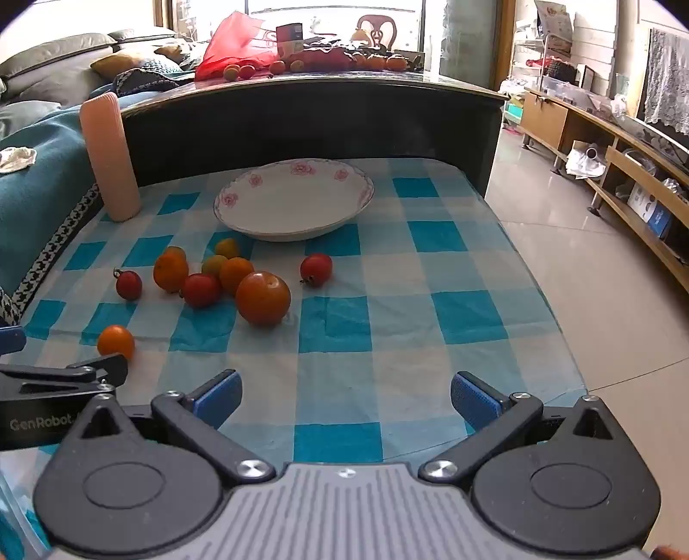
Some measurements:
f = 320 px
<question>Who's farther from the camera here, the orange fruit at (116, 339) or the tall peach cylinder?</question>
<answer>tall peach cylinder</answer>
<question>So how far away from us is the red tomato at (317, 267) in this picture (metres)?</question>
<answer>0.27</answer>
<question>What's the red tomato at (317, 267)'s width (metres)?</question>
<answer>0.03</answer>
